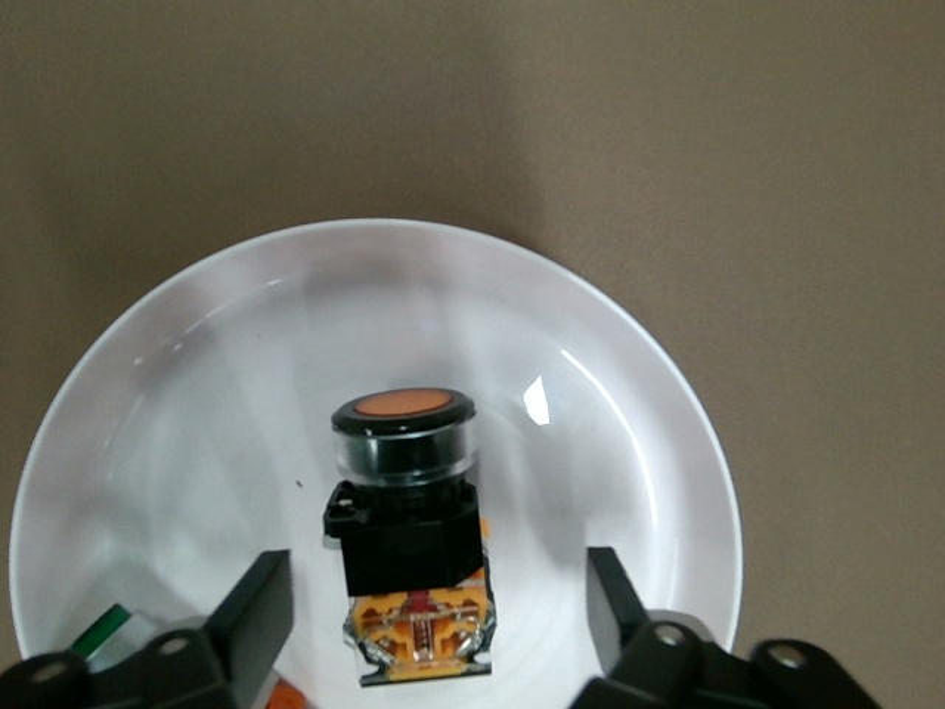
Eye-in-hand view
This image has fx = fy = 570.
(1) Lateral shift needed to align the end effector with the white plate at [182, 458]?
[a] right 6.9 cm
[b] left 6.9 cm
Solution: b
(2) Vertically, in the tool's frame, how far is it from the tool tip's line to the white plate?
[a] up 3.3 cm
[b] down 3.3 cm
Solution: a
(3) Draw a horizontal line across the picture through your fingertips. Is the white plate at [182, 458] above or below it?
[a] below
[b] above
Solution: b
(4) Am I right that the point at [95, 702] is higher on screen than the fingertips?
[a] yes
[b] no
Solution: b
